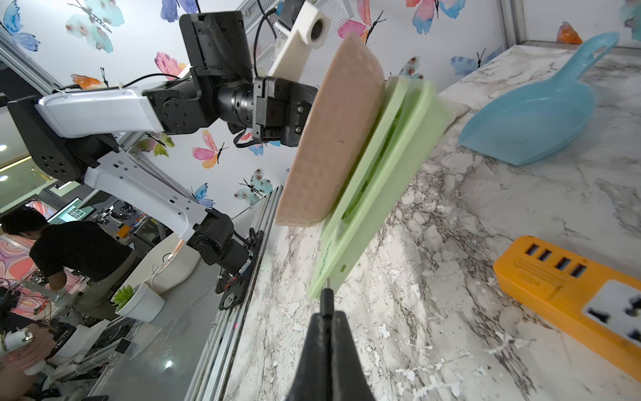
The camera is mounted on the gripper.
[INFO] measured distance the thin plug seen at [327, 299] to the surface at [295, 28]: 23 centimetres
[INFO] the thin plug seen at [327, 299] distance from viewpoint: 9 centimetres
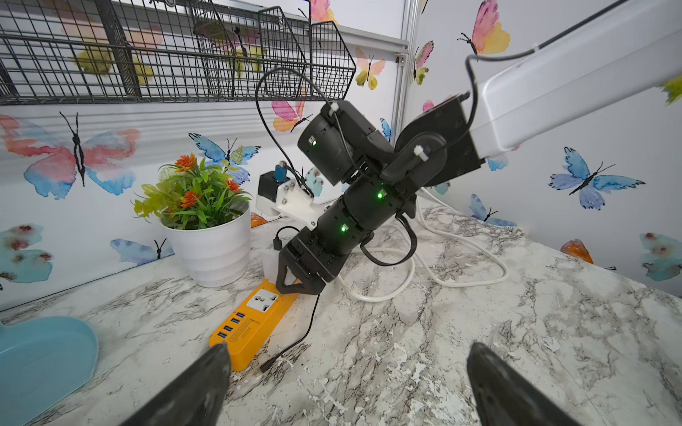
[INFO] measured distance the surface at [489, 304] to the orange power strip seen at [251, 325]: 37 centimetres
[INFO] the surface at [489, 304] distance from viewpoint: 40 centimetres
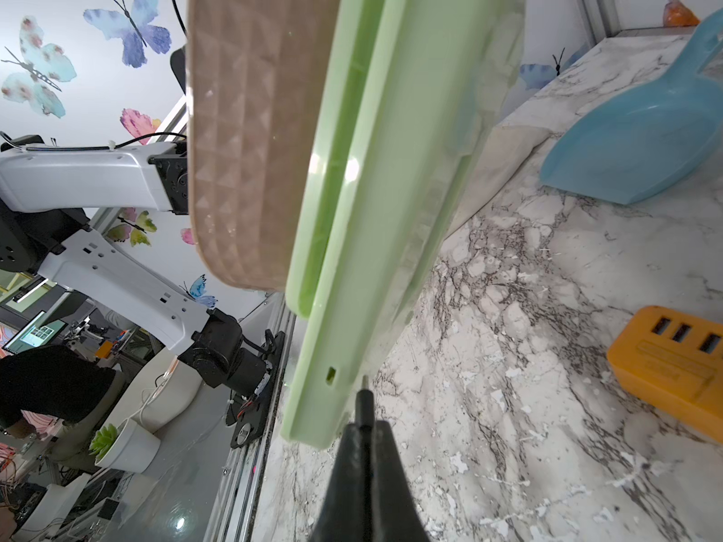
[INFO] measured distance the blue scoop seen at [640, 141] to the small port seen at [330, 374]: 40 centimetres
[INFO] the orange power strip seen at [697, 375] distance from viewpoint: 17 centimetres
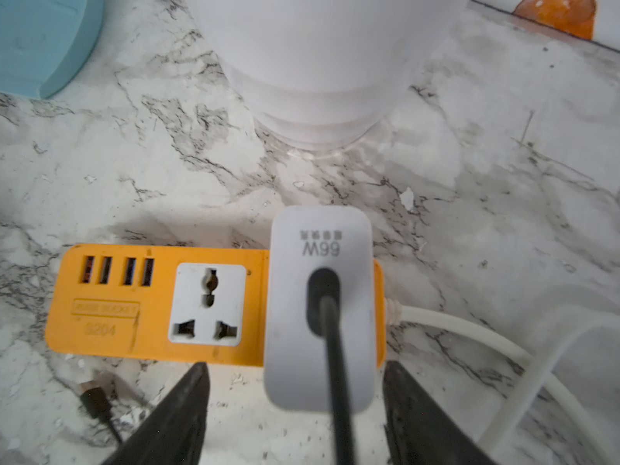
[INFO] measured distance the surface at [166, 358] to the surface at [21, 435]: 10 centimetres
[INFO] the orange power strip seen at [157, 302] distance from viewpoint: 12 centimetres
